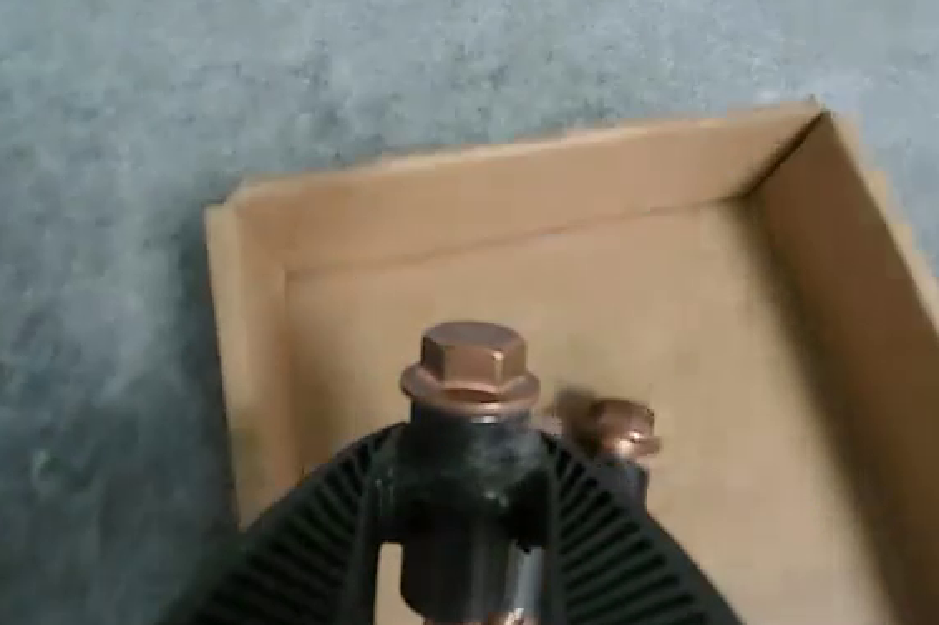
**Question:** Relative to the cardboard box @ (722, 271), where is the copper bolt @ (471, 373) along the camera's left/right, up/down and forward/back axes?
(1) 6.8 cm left, 2.0 cm down, 10.3 cm back
(2) 6.8 cm right, 2.0 cm down, 10.3 cm back
(3) 6.8 cm left, 2.0 cm up, 10.3 cm back
(4) 6.8 cm right, 2.0 cm up, 10.3 cm back
**Answer:** (1)

**Question:** Is the copper bolt @ (471, 373) less than 4 cm wide from edge to edge?
(1) No
(2) Yes
**Answer:** (2)

